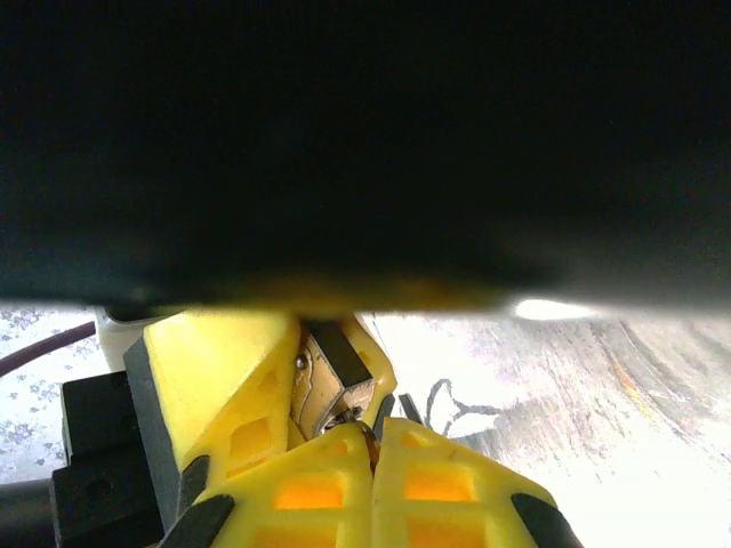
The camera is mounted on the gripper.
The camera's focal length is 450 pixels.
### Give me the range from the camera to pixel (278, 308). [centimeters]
9.2 cm.

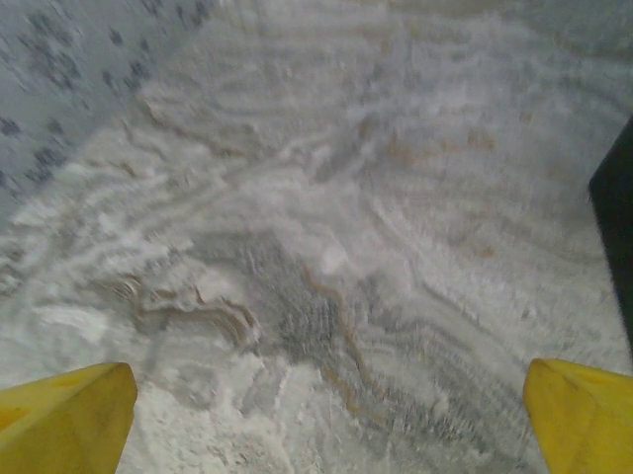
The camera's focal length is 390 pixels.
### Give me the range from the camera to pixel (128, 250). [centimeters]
19.0 cm.

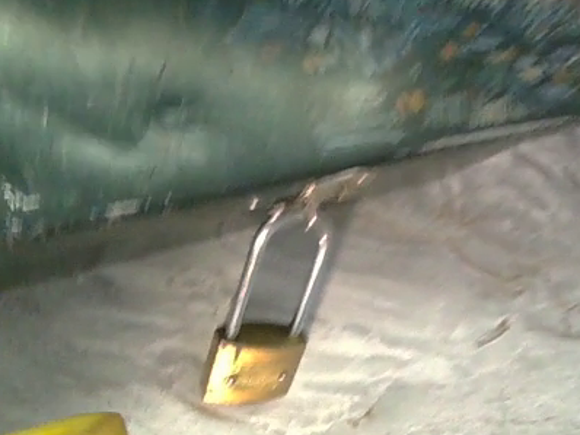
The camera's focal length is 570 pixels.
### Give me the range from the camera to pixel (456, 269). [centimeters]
25.5 cm.

